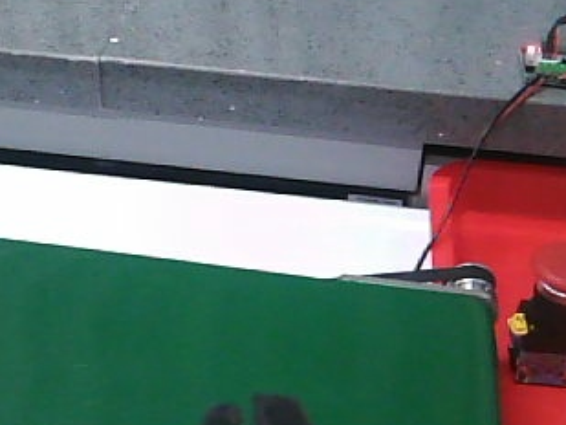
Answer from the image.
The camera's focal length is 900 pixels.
the depth at point (519, 319)? A rough figure will do. Use a full sentence. The distance from the camera to point (519, 319) is 0.49 metres.
Compare the depth of point (409, 392) and point (116, 229). Which is farther? Use a full sentence. Out of point (409, 392) and point (116, 229), the one further from the camera is point (116, 229).
Do you think point (21, 350) or point (101, 52) is closer to the camera? Use a full sentence. Looking at point (21, 350) and point (101, 52), what sits nearer the lens is point (21, 350).
How far off is point (123, 222) from whoever took this picture? A rough figure will do. Use a full sentence. The distance from the camera to point (123, 222) is 0.61 metres.
